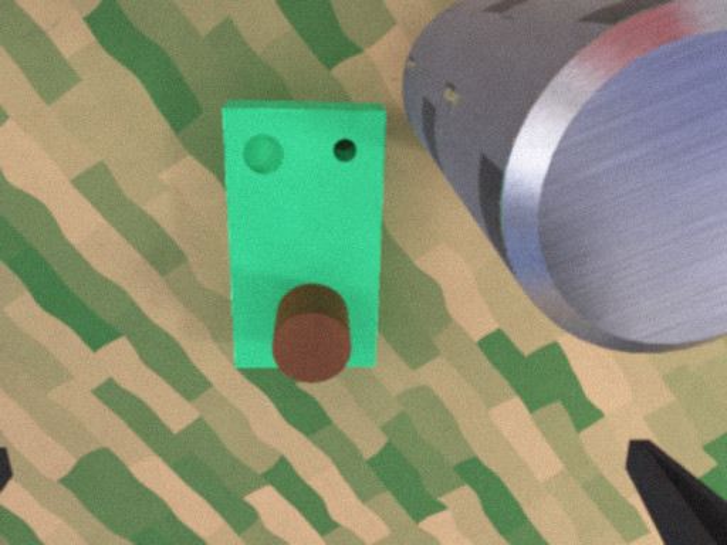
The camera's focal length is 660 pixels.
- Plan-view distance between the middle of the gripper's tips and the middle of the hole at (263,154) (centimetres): 3.0
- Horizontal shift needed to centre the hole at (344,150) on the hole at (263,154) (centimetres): 2.5
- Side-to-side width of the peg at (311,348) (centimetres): 2.5
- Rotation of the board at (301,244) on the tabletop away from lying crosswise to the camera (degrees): 88
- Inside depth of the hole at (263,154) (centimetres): 0.4
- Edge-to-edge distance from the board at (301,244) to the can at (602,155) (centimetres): 0.6
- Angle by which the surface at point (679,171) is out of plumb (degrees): 90
